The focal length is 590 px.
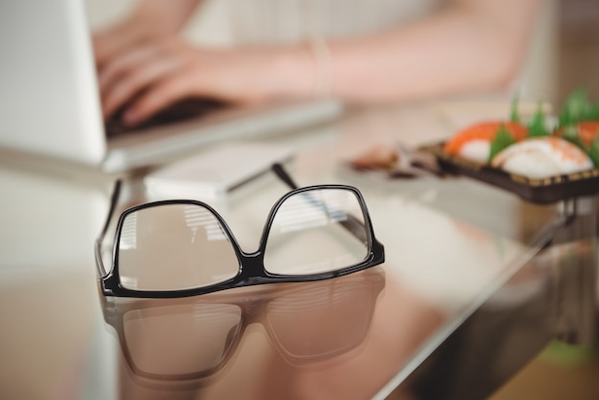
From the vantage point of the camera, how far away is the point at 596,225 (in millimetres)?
361

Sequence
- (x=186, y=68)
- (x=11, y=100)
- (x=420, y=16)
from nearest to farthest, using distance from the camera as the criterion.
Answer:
1. (x=11, y=100)
2. (x=186, y=68)
3. (x=420, y=16)

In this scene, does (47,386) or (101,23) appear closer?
(47,386)

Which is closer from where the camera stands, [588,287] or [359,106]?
[588,287]

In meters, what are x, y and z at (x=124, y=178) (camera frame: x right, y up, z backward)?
(-0.16, 0.02, -0.55)

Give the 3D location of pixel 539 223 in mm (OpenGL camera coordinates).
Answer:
(151, -15, -372)

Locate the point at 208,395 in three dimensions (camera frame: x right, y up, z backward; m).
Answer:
(-0.03, -0.07, -0.21)

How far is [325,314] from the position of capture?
0.27 metres

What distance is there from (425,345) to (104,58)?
68 centimetres

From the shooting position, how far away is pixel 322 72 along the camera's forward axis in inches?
36.3

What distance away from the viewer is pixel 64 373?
231 millimetres

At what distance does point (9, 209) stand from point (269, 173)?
22cm

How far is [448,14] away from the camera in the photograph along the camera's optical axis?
3.36ft

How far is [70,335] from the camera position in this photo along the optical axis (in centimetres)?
26

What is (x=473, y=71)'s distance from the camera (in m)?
1.01

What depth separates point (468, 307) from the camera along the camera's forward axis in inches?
10.7

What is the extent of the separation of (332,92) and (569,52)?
212cm

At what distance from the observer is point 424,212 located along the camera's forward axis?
1.34ft

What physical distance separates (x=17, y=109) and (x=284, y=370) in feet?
1.56

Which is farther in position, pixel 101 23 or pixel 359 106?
pixel 101 23

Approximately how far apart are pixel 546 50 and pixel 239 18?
5.71 ft

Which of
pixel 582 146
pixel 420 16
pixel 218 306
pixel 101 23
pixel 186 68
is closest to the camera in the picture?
pixel 218 306

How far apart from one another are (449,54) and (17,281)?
823mm
